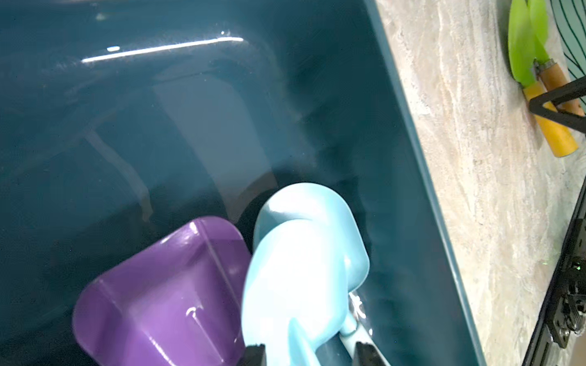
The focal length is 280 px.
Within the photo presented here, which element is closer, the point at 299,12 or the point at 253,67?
the point at 299,12

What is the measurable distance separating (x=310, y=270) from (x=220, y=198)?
0.194 ft

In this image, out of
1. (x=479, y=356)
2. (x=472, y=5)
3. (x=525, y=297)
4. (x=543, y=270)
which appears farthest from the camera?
(x=543, y=270)

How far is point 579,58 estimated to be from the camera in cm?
48.0

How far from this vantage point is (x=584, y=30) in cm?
45.7

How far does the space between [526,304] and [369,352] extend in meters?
0.376

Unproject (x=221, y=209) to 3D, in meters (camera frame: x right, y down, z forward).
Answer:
(-0.037, 0.014, 0.147)

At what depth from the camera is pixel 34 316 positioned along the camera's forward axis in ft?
0.372

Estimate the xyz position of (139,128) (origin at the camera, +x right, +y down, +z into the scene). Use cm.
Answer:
(-6.9, -2.3, 13.1)

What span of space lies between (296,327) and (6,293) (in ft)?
0.393

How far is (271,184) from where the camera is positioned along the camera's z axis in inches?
6.33

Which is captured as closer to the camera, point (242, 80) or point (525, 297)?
point (242, 80)

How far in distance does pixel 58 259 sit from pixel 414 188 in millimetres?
161

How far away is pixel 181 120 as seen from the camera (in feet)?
0.457

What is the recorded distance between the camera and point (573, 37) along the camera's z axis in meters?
0.471

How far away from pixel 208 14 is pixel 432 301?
189mm

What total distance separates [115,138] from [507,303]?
398 millimetres

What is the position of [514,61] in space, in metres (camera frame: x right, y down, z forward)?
(0.259, -0.132, 0.314)

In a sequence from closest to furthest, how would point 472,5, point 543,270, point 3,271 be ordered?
point 3,271, point 472,5, point 543,270

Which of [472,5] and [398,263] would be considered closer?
[398,263]

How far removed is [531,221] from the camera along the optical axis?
0.336 metres

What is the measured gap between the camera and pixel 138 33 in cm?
12.8

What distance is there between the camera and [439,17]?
254 mm
